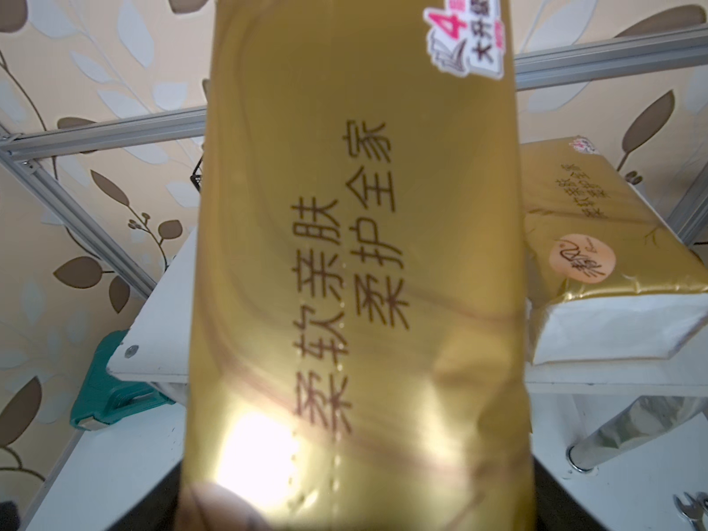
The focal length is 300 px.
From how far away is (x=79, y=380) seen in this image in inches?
26.87

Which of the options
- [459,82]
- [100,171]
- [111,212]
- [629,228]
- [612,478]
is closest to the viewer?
[459,82]

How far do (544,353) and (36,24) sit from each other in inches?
27.49

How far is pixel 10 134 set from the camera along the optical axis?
0.525m

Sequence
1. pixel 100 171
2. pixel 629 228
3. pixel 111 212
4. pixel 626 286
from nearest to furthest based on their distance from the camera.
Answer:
pixel 626 286 < pixel 629 228 < pixel 100 171 < pixel 111 212

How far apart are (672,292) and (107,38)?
25.32 inches

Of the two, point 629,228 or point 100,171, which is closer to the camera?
point 629,228

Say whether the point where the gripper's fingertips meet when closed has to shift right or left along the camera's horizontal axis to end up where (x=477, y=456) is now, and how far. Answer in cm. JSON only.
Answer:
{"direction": "right", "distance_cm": 2.4}

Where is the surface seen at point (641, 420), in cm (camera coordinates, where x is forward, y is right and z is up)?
(27.2, 25.9, -13.0)

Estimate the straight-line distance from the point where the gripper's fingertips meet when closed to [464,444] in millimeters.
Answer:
48

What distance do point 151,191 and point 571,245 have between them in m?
0.680

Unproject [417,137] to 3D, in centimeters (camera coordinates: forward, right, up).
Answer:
(6.5, 1.4, 2.6)

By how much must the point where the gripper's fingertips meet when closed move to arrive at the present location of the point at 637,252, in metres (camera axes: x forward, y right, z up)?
(0.071, 0.158, 0.056)

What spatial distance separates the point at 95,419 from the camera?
57.7cm

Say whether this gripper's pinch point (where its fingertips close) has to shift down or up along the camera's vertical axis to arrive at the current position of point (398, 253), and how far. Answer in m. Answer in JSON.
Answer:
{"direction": "up", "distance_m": 0.051}

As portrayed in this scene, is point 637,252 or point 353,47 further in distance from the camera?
point 637,252

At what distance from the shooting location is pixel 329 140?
0.210ft

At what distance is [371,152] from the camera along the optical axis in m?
0.064

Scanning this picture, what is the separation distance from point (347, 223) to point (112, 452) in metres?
0.781

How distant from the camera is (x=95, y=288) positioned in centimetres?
71.1

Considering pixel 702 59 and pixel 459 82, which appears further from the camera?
pixel 702 59

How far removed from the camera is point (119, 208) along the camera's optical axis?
0.623 m

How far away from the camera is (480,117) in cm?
6.6

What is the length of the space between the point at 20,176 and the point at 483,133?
849 millimetres

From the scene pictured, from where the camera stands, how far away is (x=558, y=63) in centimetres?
37.3

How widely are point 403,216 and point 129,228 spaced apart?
79.5cm

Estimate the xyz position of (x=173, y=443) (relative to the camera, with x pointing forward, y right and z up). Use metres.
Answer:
(0.571, -0.346, -0.318)
